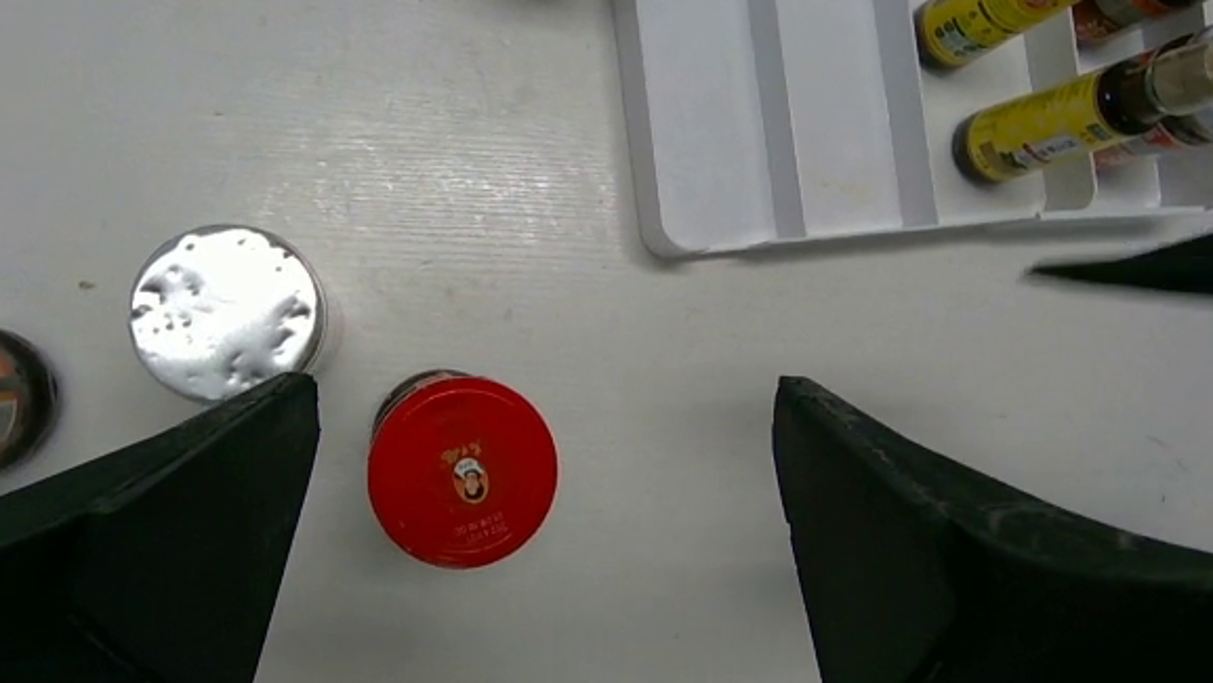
A grasp on the red-lidded jar @ (463, 461) requires a jaw opening of about 6.4 cm.
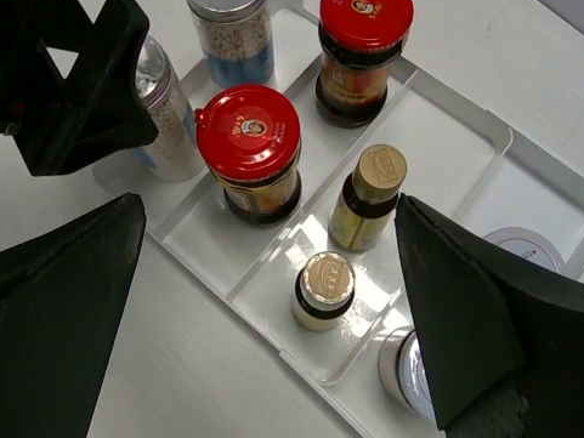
A grasp on the red lid @ (249, 123) requires a jaw opening of about 6.4 cm.
